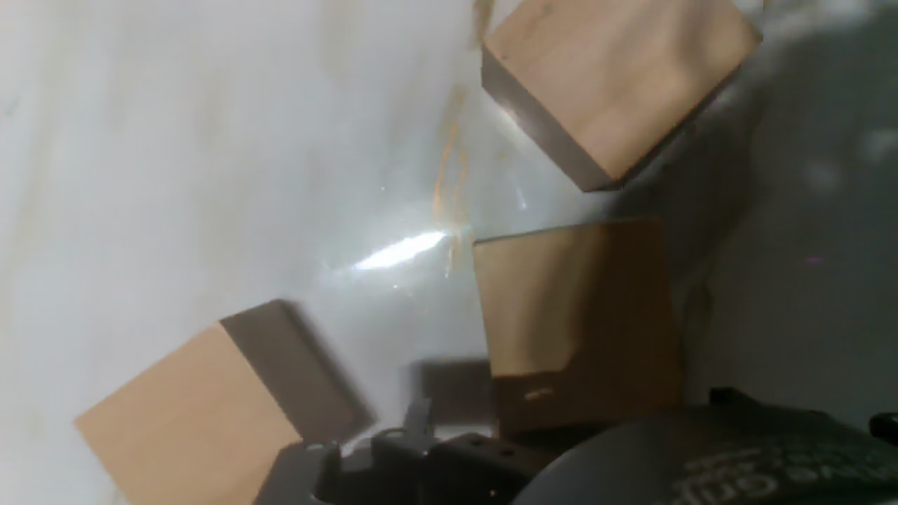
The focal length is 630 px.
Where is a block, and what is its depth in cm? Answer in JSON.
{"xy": [571, 281], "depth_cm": 19.4}
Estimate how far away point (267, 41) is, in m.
0.254
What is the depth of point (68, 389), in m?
0.266
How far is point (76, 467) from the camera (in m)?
0.268
